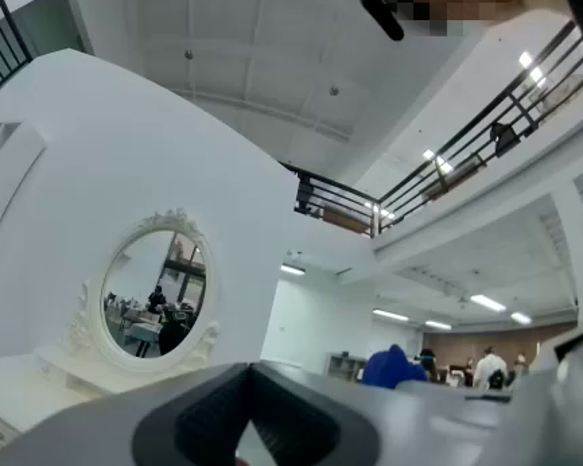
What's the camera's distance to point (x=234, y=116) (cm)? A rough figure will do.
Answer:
450
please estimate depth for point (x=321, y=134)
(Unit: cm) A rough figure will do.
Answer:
475
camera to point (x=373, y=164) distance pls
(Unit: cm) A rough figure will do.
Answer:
457
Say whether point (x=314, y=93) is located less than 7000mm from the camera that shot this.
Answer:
Yes
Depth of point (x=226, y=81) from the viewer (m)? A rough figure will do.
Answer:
3.89
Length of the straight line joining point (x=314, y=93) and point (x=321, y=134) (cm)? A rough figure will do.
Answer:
98
